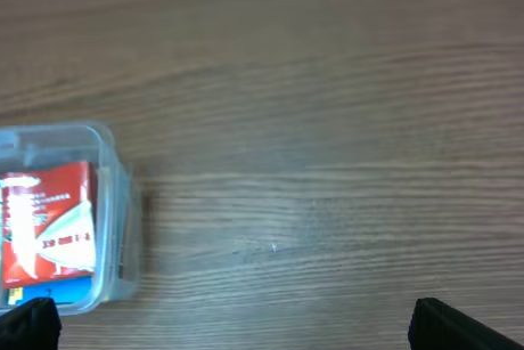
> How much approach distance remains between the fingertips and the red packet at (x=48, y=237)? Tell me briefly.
Approximately 16.0 centimeters.
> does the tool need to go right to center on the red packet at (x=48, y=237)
No.
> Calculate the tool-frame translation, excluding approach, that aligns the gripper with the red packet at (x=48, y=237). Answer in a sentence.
You'd move 13.5 centimeters left and 8.0 centimeters down.
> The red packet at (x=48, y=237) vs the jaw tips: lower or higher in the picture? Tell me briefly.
The red packet at (x=48, y=237) is higher in the picture.
